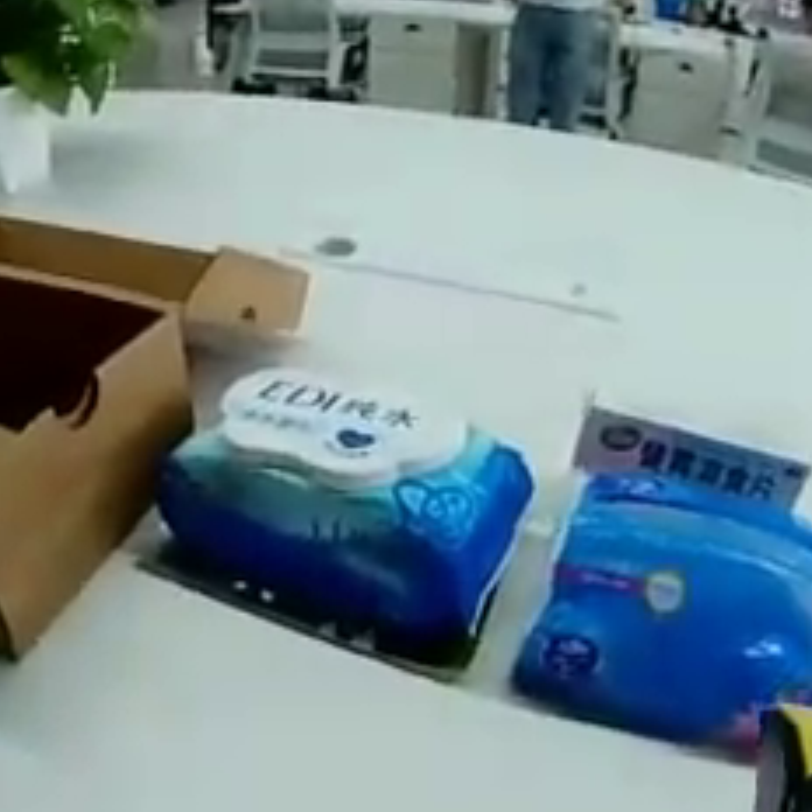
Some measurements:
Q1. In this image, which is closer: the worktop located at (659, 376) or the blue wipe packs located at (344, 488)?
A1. The blue wipe packs

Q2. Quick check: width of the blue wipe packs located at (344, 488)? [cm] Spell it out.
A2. Fourteen centimetres

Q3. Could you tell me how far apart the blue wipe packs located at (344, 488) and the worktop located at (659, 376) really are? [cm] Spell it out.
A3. Twenty-nine centimetres

